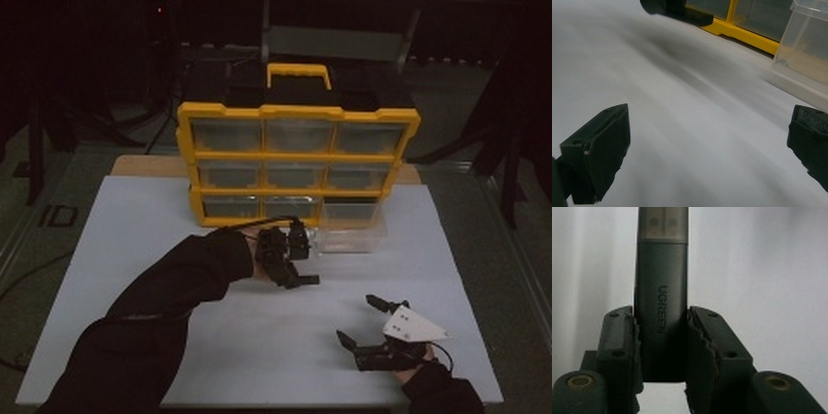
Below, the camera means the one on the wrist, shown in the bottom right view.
Operator: Depth comparison between the dark USB stick located at (x=660, y=288) and the surface at (x=555, y=318): which is farther?
Robot: surface at (x=555, y=318)
Operator: Which is the more distant of the surface at (x=732, y=352) and the surface at (x=596, y=337)?
Robot: surface at (x=596, y=337)
Operator: please estimate depth for the surface at (x=571, y=220)
In centimeters, please. Number only.
Robot: 18.2
Operator: How far is the surface at (x=746, y=378) from where the picture was taken in centimeters? Number only.
Robot: 7.2
Operator: quick check: the surface at (x=679, y=339) or the surface at (x=561, y=305) closer to cam?
Robot: surface at (x=679, y=339)
